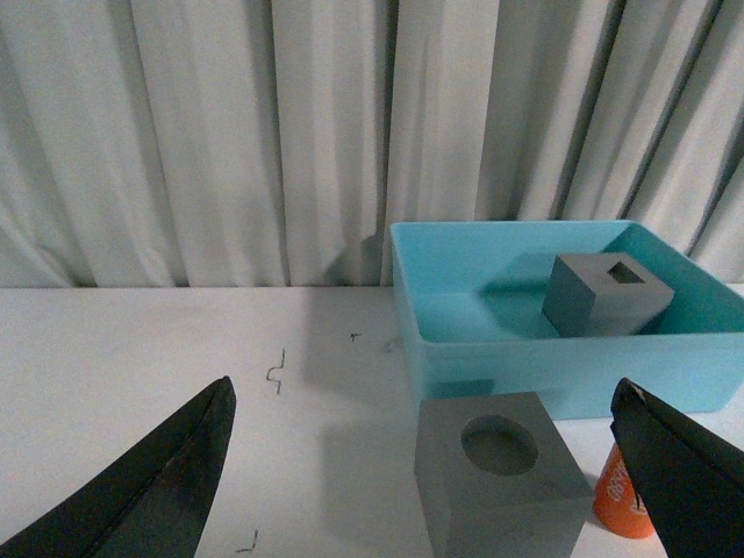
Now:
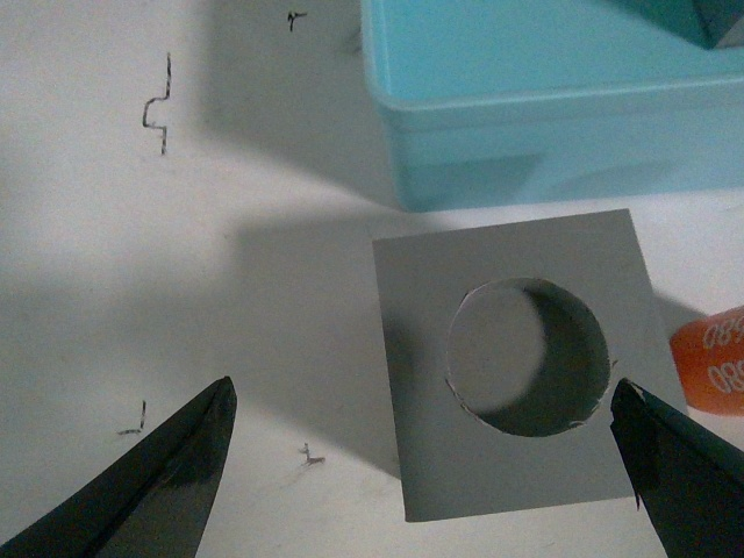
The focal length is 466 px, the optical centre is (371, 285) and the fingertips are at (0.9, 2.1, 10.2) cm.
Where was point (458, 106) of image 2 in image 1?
[456, 345]
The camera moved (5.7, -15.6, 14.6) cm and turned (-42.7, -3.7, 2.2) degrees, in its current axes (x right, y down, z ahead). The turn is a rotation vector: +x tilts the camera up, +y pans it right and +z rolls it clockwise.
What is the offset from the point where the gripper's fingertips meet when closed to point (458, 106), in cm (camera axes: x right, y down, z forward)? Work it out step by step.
In image 1: (456, 345)
Lens distortion: small
Corrected for the turn = (456, 345) rotated by (42.7, 3.7, -2.2) degrees = (506, -54)
Shift in y = -54 - 106 = -160 px
Pixels from centre = -54 - 285 = -339 px
Depth = (focal length · move down - pixels from centre · move ahead) / shift = (466 · (-15.6) - (-339) · 14.6) / (-160) = (-7269.6 - (-4949.4)) / (-160) = -2320.2 / (-160) = 14.5 cm
Right of the camera = (x - centre x) · depth / focal length = (458 - 371) · 14.5 / 466 = 2.7 cm
Down from the camera = (y - centre y) · depth / focal length = (106 - 285) · 14.5 / 466 = -5.6 cm
Offset = (right, down, depth) - fingertips = (2.7, -5.6, 14.5) - (0.9, 2.1, 10.2) = (1.8, -7.7, 4.3) cm
Between the fingers? no
